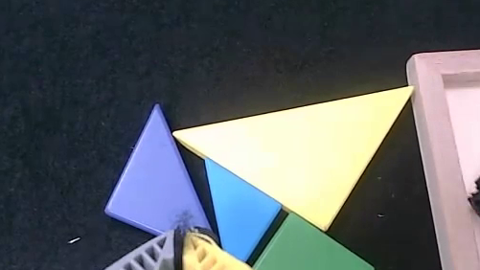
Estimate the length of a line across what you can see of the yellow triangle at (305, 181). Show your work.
True size ~ 4.5 cm
Edge pixels: (292, 109), (314, 224)
Size in pixels = sqrt((314 - 292)**2 + (224 - 109)**2) = 117 px
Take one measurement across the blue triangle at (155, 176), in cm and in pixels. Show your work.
True size ~ 3.0 cm
Edge pixels: (110, 196), (184, 165)
Size in pixels = sqrt((184 - 110)**2 + (196 - 165)**2) = 80 px
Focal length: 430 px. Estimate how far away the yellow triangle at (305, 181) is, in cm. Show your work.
Distance = focal length * true size / size in pixels = 430 * 4.5 / 117 = 16.5 cm
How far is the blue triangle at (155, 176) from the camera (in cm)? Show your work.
Distance = focal length * true size / size in pixels = 430 * 3.0 / 80 = 16.1 cm
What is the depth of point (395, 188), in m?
0.166
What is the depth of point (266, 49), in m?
0.191
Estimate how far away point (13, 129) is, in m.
0.186
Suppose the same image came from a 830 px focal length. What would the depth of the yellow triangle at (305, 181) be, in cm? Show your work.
Distance = focal length * true size / size in pixels = 830 * 4.5 / 117 = 31.9 cm
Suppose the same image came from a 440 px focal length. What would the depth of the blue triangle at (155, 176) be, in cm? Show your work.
Distance = focal length * true size / size in pixels = 440 * 3.0 / 80 = 16.5 cm
